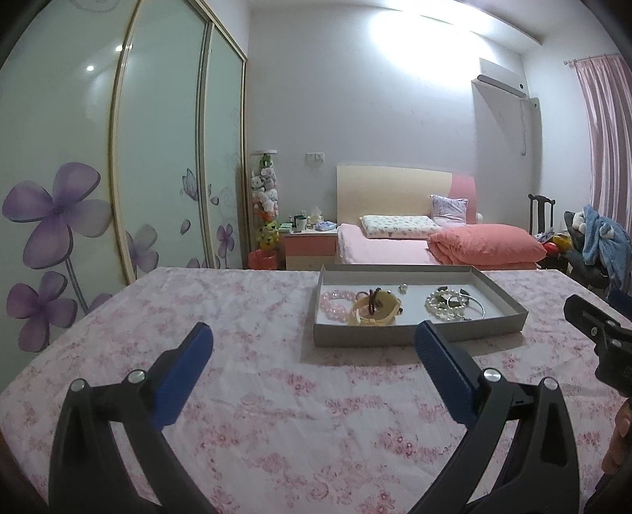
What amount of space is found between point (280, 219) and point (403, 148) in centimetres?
139.1

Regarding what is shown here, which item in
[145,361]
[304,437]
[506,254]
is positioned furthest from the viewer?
[506,254]

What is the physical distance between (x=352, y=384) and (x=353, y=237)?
5.536ft

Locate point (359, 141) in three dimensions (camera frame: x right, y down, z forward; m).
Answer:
(0.407, -1.072, 2.092)

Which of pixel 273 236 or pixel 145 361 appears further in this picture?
pixel 273 236

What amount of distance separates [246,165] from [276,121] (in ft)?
1.681

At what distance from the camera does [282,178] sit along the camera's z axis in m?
2.218

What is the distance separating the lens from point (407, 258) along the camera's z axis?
1.461 meters

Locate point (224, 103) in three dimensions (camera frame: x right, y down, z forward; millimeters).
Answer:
(-727, -1221, 1573)

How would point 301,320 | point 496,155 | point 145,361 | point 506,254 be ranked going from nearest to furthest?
point 145,361, point 301,320, point 506,254, point 496,155

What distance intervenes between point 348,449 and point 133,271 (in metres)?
1.056

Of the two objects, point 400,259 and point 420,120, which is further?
point 420,120

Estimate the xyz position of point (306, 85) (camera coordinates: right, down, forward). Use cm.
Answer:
(-9.0, -163.8, 193.5)

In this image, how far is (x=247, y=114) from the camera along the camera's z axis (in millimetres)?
2032

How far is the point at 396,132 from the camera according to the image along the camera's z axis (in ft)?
6.693

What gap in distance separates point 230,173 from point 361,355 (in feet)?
6.416

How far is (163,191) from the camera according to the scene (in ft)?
3.423

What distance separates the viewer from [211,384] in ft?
0.717

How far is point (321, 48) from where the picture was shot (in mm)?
1794

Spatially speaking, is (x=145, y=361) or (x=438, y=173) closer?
(x=145, y=361)

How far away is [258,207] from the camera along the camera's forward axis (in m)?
2.129

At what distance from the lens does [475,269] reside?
431 mm

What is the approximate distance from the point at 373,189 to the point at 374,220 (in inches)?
13.65
